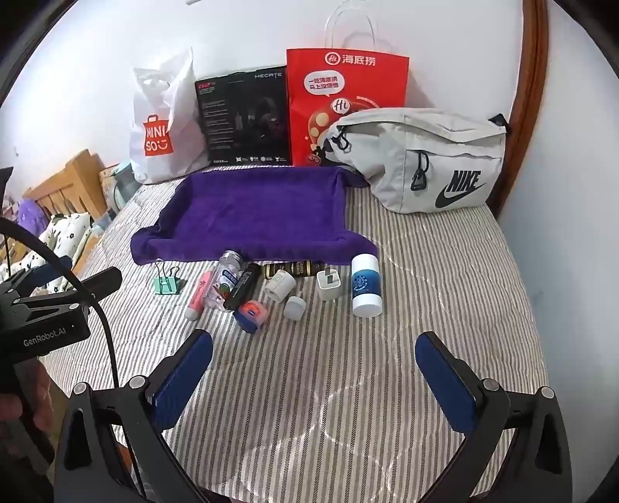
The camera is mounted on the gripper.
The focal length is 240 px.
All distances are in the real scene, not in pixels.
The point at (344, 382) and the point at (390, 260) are 192 mm apart.
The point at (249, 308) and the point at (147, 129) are 493 mm apart.
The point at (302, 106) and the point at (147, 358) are 503 mm apart.
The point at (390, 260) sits 346 mm from the camera.
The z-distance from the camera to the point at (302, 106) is 396 mm.
